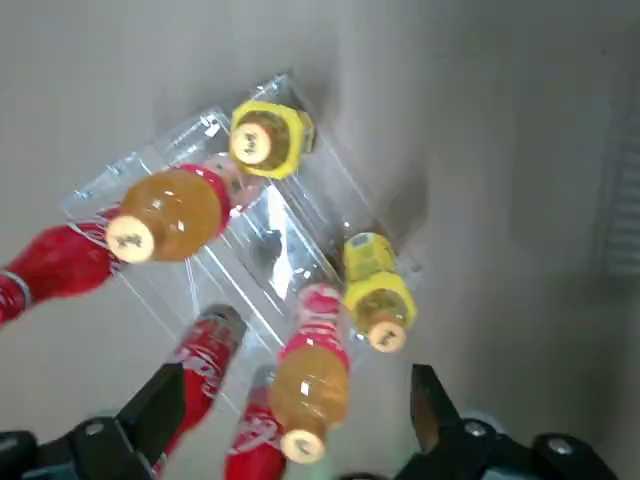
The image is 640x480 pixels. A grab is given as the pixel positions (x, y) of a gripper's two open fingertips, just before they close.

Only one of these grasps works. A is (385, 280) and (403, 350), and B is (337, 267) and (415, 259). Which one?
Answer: A

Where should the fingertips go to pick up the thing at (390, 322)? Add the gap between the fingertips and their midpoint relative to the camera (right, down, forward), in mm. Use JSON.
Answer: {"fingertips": [[342, 306], [418, 299]], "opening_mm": 67, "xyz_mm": [51, 51, 342]}

